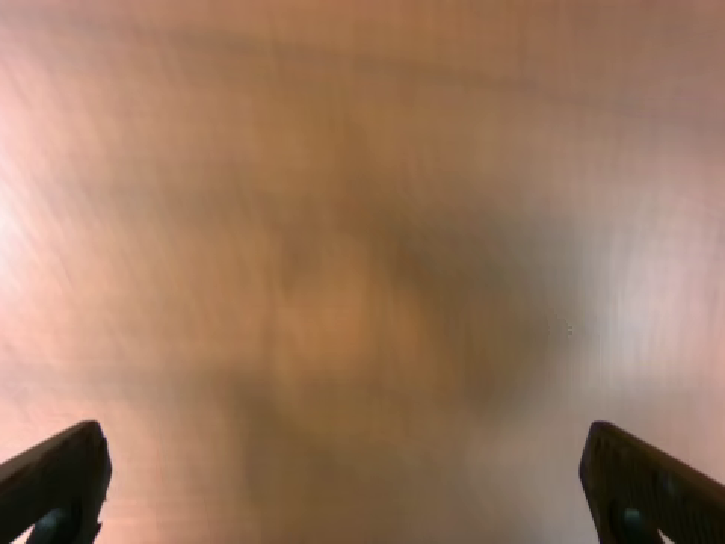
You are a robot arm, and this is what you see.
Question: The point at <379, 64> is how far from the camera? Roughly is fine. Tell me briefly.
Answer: The distance from the camera to the point at <379, 64> is 15 cm.

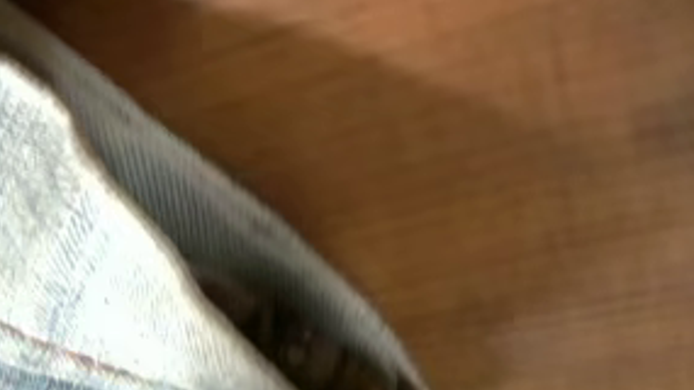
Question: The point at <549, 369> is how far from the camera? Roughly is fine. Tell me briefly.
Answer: The distance from the camera to the point at <549, 369> is 10 cm.

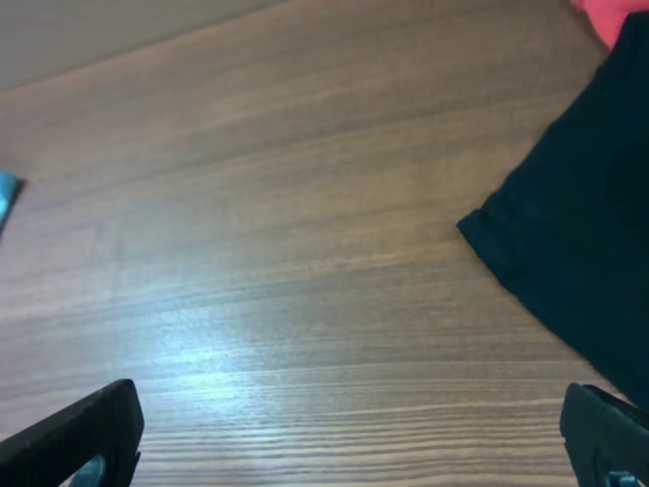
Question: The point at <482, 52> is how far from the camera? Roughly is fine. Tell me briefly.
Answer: The distance from the camera to the point at <482, 52> is 43 cm.

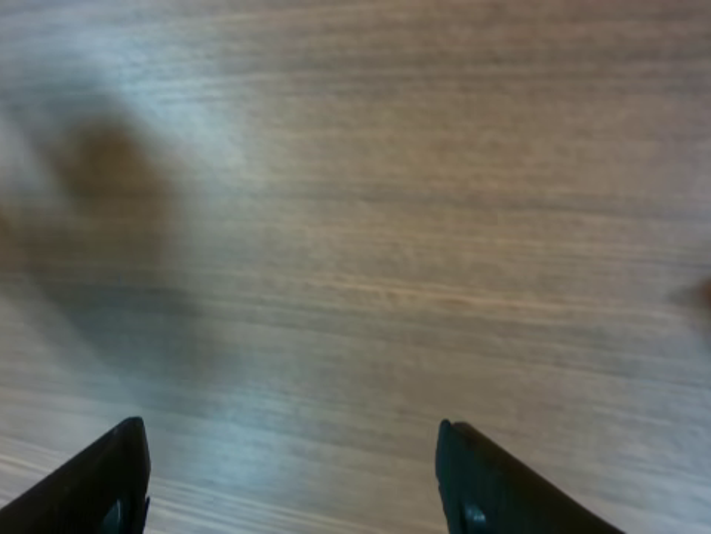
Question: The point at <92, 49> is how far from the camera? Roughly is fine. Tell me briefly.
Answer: The distance from the camera to the point at <92, 49> is 24 cm.

